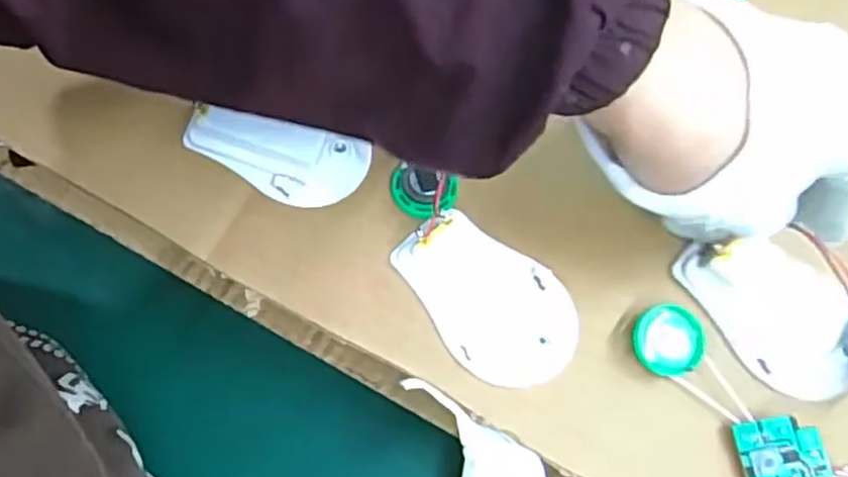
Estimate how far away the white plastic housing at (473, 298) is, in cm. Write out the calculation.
Opposite edges: (423, 222), (554, 378)
True size ≈ 8.3 cm
Size in pixels = √((554 - 423)² + (378 - 222)²) = 204 px
Focal length ≈ 750 px
Distance = focal length × true size / size in pixels = 750 × 8.3 / 204 = 30.5 cm
